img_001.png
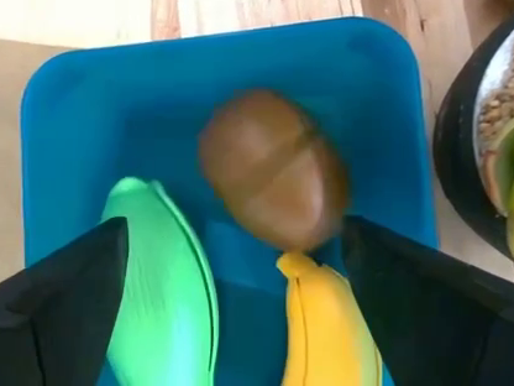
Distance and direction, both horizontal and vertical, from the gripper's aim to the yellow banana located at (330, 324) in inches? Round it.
1 inch right / 2 inches down
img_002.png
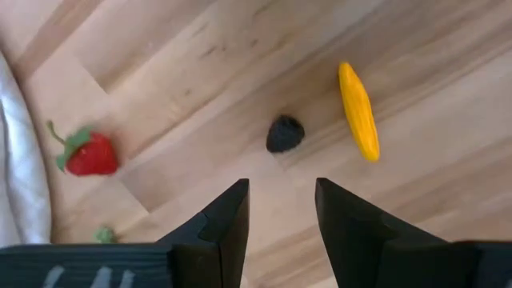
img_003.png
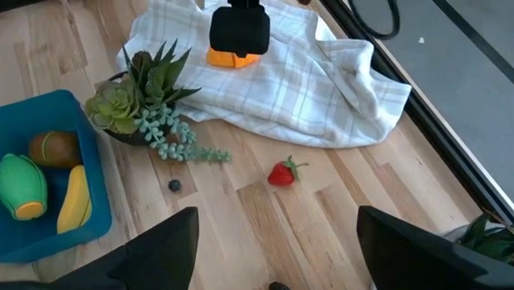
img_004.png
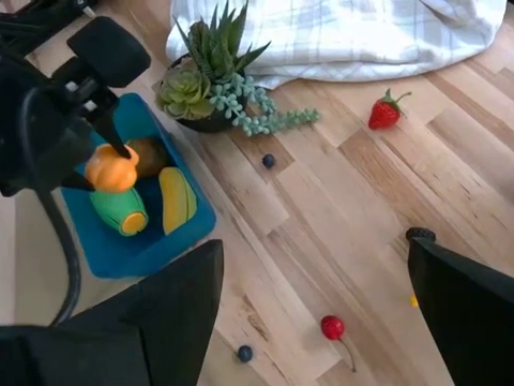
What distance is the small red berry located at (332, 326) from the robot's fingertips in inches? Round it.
10 inches
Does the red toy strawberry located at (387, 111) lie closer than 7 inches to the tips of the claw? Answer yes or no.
no
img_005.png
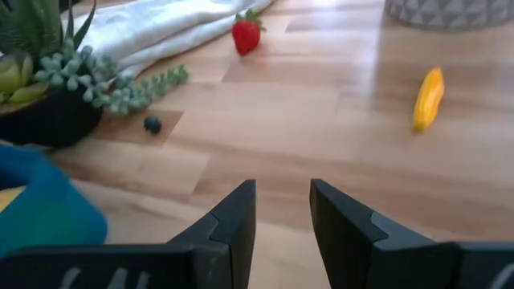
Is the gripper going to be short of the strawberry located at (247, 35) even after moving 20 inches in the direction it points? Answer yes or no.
no
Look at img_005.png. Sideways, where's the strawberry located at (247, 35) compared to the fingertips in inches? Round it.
1 inch left
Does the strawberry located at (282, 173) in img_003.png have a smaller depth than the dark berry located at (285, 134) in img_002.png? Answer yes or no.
no
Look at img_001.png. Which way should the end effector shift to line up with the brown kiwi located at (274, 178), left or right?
right
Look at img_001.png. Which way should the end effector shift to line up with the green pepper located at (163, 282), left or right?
left
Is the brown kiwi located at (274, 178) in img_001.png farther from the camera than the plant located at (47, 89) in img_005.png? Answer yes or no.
no
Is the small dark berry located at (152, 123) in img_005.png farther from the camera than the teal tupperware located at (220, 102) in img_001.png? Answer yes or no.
yes
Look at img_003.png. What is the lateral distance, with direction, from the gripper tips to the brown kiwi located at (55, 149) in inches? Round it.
10 inches left
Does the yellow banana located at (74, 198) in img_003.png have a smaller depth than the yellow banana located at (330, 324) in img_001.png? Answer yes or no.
no
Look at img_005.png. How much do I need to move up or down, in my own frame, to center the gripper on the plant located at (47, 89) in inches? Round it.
1 inch up
